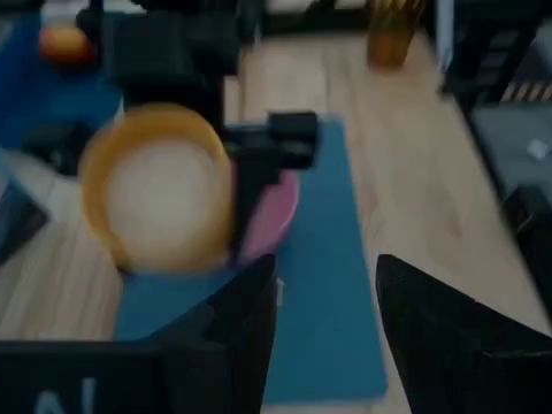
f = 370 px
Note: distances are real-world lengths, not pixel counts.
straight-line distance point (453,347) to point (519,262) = 0.428 m
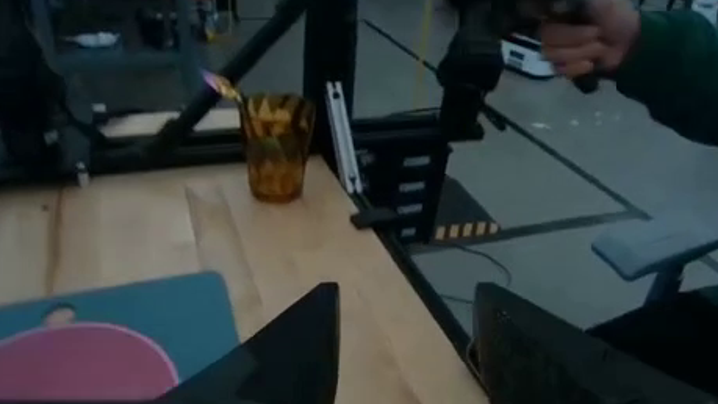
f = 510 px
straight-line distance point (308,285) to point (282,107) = 0.230 m
